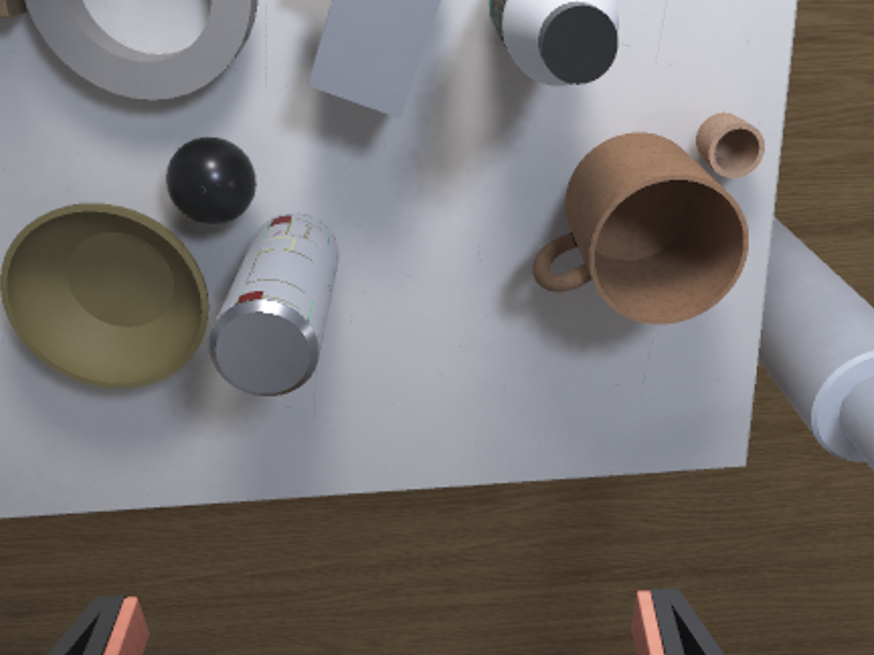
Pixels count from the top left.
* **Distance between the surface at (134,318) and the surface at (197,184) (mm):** 124
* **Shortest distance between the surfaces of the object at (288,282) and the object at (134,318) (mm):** 23
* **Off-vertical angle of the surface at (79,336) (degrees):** 47
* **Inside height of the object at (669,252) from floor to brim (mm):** 85
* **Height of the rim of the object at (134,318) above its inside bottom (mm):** 30
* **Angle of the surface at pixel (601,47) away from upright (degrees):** 90
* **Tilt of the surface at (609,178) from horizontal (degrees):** 90
